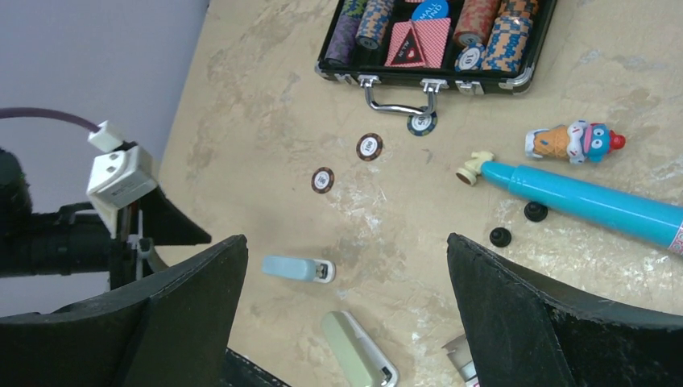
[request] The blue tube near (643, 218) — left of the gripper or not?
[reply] no
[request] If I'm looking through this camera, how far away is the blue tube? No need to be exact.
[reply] Maybe 28 centimeters.
